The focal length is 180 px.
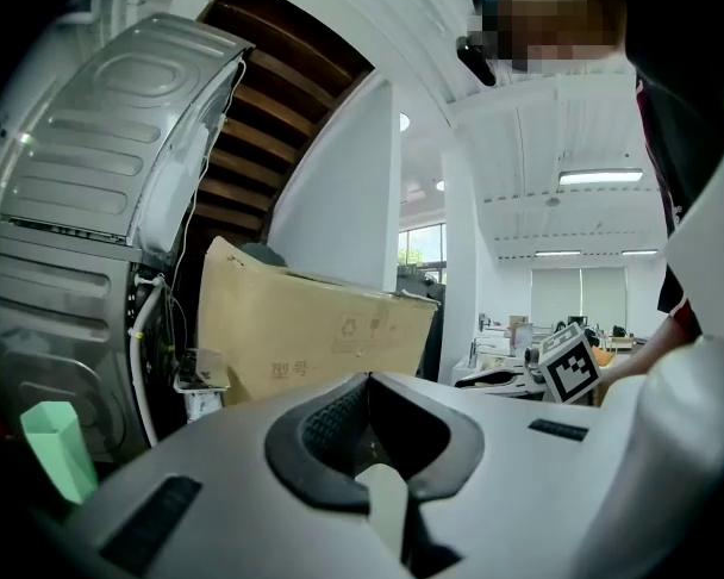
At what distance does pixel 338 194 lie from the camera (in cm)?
107.6

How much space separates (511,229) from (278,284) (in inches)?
195.59

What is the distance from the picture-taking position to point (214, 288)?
0.219 meters

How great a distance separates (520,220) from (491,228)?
755mm

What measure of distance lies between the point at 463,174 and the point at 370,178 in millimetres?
1094

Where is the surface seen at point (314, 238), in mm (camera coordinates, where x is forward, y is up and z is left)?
(1194, 350, 325)

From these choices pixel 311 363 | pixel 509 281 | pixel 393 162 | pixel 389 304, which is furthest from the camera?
pixel 509 281

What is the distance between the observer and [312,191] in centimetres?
135.2

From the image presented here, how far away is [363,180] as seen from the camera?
0.928 metres

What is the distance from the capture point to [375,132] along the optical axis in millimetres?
915

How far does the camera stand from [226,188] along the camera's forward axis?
1.305 metres

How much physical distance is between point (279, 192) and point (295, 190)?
0.187 metres

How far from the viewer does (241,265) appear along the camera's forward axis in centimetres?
20.2

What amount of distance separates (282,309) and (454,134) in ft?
6.643

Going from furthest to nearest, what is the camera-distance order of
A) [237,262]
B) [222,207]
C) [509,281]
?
[509,281] → [222,207] → [237,262]

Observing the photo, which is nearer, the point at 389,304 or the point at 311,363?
the point at 311,363

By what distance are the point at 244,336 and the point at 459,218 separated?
1.661 m

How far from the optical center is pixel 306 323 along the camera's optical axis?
250 mm

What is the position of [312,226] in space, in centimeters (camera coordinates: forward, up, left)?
(124.5, 45.7, 36.0)

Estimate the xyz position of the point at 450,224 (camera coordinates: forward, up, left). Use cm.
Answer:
(141.6, 56.4, -76.9)

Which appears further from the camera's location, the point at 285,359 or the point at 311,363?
the point at 311,363

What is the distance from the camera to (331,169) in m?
1.202

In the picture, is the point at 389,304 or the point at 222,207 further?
the point at 222,207
